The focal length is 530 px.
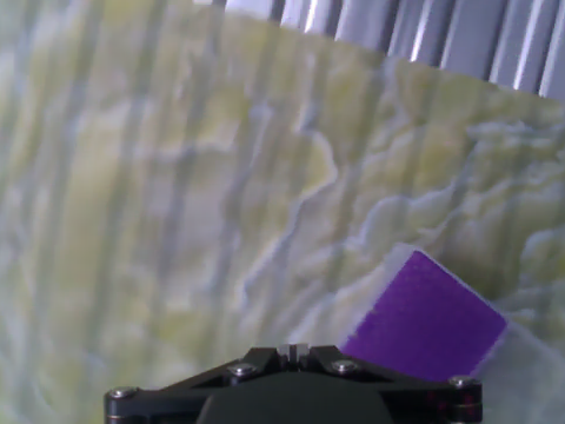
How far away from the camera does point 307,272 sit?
1.260 ft

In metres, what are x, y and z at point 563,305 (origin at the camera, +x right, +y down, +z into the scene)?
(0.210, 0.070, 0.393)

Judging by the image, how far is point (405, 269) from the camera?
0.341m

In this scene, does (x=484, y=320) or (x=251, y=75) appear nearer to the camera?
(x=484, y=320)

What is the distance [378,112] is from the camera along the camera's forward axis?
379 millimetres

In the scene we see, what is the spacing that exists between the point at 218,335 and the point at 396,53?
0.239 metres

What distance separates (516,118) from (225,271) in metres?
0.239

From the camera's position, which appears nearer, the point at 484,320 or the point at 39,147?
the point at 484,320

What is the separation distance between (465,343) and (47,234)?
0.954 feet

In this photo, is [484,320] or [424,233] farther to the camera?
[424,233]

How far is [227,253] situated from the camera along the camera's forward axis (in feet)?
1.249

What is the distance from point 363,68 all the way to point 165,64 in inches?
5.44

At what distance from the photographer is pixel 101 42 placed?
0.367 metres

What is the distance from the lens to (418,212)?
0.385 meters

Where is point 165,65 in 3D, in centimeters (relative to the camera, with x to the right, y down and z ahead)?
(-8.0, -10.1, 37.0)

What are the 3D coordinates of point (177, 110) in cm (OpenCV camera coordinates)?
(-7.3, -7.1, 37.2)

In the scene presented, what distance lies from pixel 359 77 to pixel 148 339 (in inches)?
9.41

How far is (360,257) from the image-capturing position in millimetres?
385

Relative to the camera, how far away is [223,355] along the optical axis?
1.263 ft

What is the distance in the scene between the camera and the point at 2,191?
370 millimetres

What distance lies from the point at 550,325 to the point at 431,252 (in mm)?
107
